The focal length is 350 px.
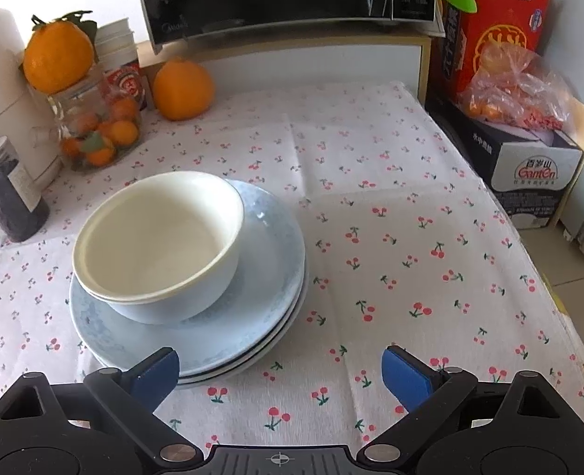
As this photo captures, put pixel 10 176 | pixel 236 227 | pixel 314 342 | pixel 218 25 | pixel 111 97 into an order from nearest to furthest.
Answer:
1. pixel 236 227
2. pixel 314 342
3. pixel 10 176
4. pixel 111 97
5. pixel 218 25

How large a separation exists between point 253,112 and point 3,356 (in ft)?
1.432

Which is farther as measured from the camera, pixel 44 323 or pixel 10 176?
pixel 10 176

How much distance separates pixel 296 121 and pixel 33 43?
362 mm

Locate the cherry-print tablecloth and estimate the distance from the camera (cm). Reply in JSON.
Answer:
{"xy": [397, 243], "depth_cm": 28.5}

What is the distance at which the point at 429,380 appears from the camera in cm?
8.7

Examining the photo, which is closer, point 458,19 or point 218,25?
point 218,25

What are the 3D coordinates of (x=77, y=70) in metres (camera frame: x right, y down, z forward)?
(-0.256, -0.210, 0.330)

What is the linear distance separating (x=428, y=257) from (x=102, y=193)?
0.357m

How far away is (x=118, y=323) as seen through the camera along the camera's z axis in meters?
0.216

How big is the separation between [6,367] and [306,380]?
265mm

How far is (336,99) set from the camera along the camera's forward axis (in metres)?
0.496

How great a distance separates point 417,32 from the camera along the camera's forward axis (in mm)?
521

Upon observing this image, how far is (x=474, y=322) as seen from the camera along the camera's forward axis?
0.733 ft

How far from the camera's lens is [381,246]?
0.284m

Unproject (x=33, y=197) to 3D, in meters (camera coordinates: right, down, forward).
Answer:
(-0.307, -0.055, 0.331)

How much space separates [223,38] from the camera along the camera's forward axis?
0.526 metres

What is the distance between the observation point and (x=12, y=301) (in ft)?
0.879
